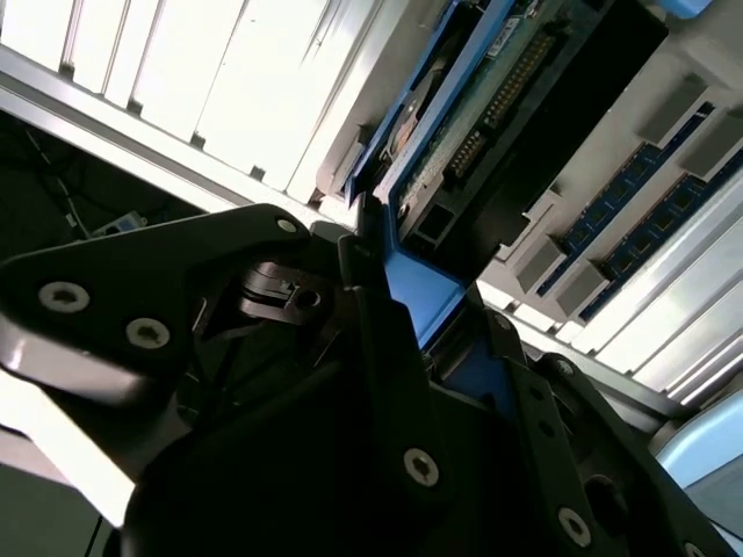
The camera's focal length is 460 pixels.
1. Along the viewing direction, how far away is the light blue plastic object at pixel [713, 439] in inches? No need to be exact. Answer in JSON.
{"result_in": 14}
